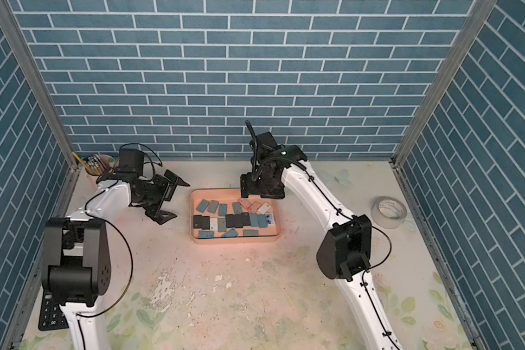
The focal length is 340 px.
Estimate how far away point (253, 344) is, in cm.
83.5
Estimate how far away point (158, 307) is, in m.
0.90
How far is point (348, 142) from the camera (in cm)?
122.2
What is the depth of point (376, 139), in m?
1.21
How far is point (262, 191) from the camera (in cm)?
89.5
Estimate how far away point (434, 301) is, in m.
0.91
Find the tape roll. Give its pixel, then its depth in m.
(388, 212), 1.100 m
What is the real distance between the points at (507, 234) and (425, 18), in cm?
57.8
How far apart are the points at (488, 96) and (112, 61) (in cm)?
100.4
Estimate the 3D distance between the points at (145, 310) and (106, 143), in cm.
62.0
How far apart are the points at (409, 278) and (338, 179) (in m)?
0.39
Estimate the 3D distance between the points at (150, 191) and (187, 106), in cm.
37.3
